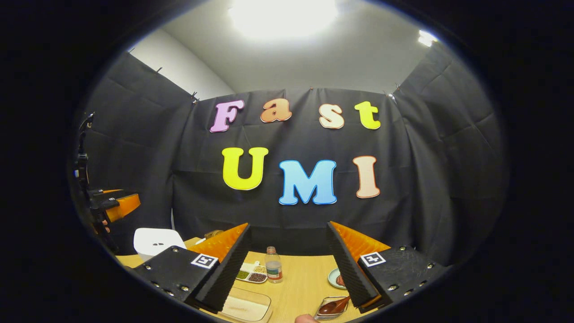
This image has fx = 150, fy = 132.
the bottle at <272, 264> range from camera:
39.5 centimeters
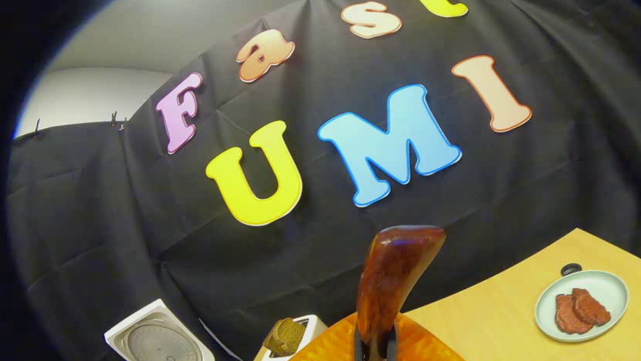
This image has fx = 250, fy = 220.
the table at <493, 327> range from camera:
33.3 centimeters
